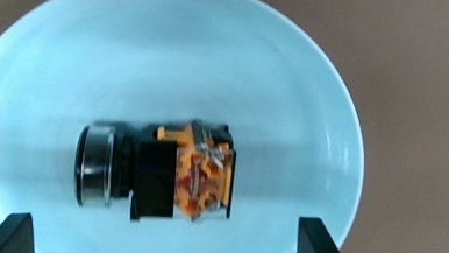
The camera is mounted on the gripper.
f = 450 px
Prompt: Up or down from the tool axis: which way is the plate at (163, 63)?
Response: Up.

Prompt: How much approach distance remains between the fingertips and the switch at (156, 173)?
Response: About 2.3 centimetres.

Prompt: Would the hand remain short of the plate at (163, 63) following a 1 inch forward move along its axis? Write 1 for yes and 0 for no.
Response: 1

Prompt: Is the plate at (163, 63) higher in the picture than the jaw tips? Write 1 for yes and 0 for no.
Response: 1.

